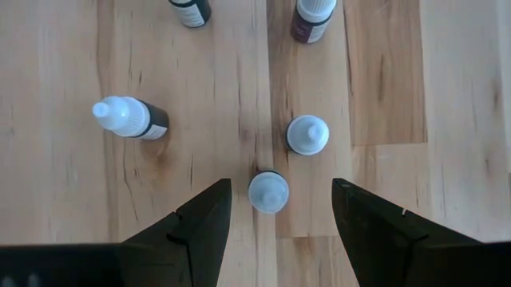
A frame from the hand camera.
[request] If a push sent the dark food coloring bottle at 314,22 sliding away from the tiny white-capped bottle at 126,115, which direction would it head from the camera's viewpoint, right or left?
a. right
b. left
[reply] a
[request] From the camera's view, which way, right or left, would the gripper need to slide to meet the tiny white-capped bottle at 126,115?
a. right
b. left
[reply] b
